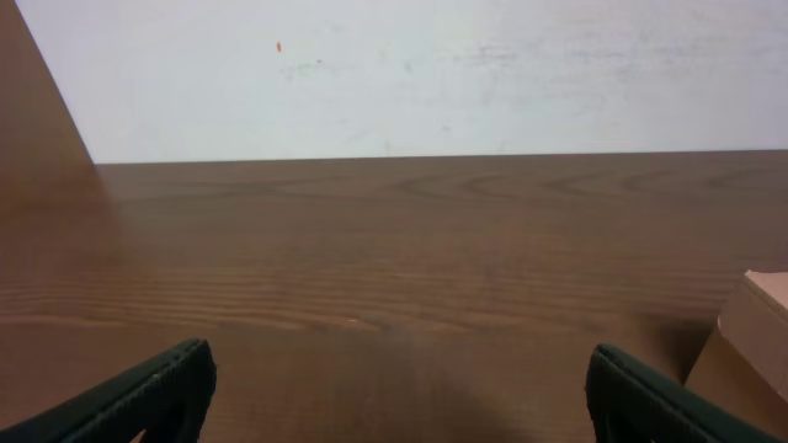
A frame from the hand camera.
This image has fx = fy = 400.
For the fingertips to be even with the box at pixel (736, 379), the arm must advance 0.091 metres.
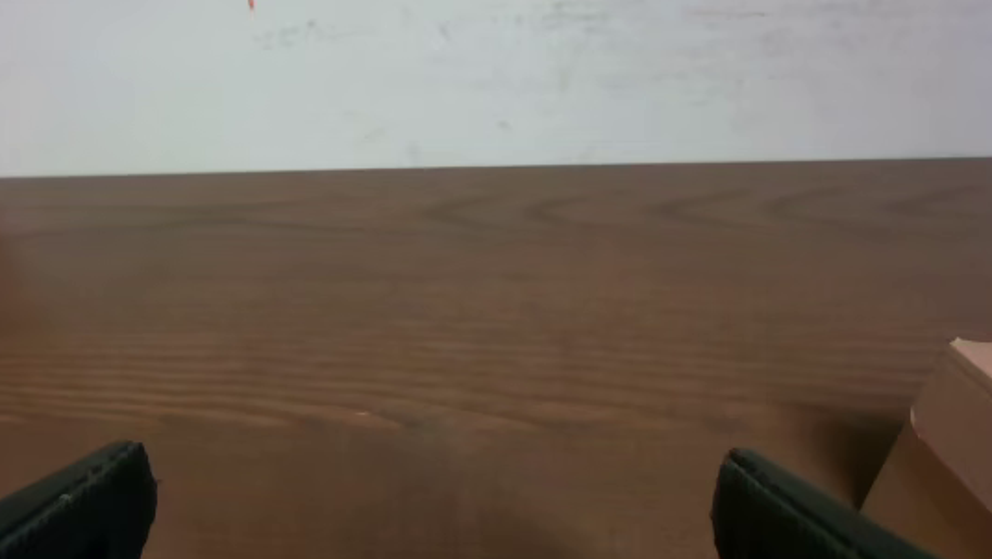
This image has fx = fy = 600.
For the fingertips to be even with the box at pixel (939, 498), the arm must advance 0.092 metres.
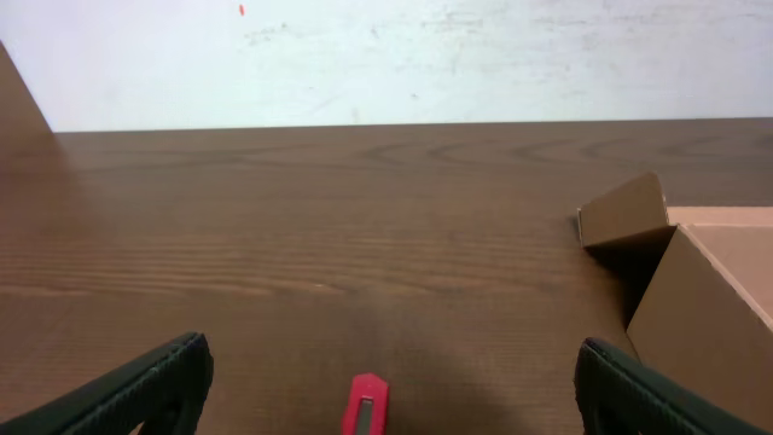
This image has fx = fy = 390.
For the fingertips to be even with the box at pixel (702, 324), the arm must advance 0.096 metres.
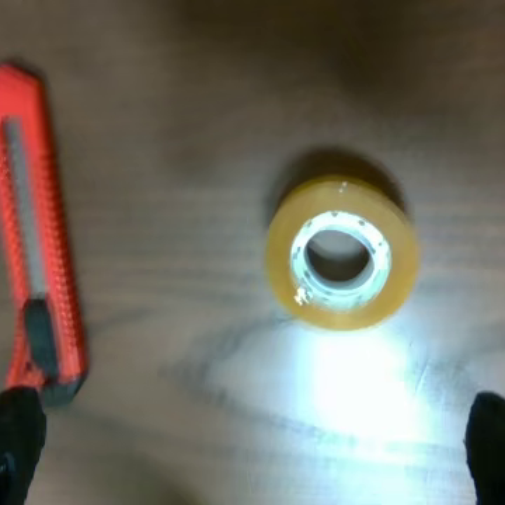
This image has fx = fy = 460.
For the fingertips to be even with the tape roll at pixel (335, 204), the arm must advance 0.079 metres.
